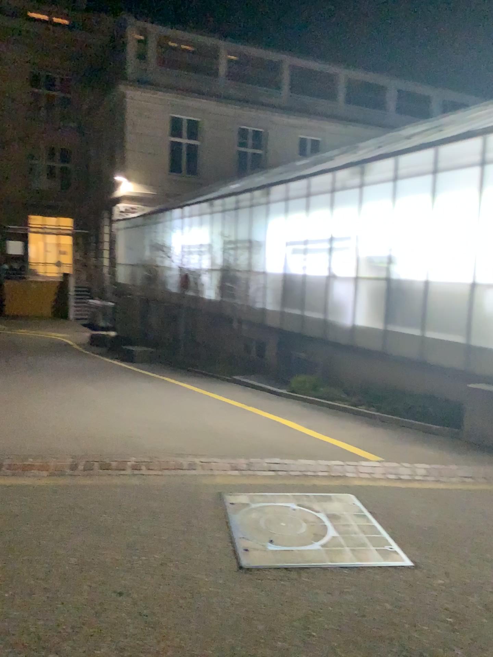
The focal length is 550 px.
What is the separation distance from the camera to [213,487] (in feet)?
14.4

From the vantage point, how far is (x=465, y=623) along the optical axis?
280 centimetres

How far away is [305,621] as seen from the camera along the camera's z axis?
2.75m

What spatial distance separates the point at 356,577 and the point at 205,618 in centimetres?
96

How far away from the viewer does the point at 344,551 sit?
3.45m

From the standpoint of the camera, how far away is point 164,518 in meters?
3.79

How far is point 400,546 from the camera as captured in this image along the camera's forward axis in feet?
11.8

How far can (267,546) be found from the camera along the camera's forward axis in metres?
3.46

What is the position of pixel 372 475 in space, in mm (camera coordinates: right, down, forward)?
(1124, 1362, 4832)

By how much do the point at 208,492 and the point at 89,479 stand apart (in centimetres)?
95

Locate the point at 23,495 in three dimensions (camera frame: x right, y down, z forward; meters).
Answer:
(-1.64, 1.28, 4.01)

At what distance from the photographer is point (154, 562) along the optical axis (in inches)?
126

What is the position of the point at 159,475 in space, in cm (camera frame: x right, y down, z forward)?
(-72, 128, 455)

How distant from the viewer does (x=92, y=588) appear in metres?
2.93
